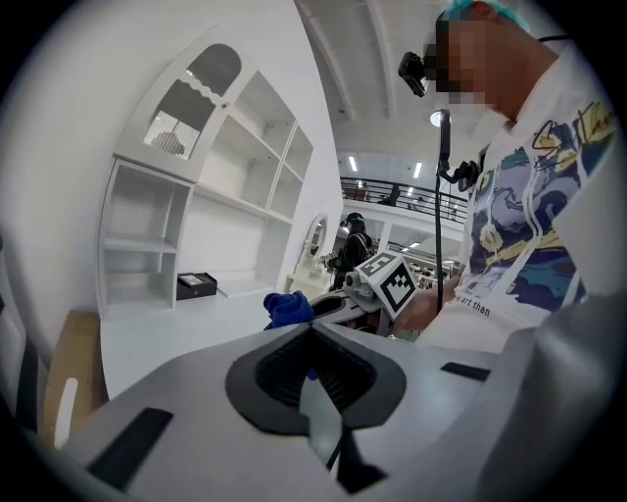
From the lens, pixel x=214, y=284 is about 682 millimetres away.
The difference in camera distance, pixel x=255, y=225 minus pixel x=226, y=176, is 331 millimetres.
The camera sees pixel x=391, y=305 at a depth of 177 millimetres.
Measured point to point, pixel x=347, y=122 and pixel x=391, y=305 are 5971 millimetres apart.
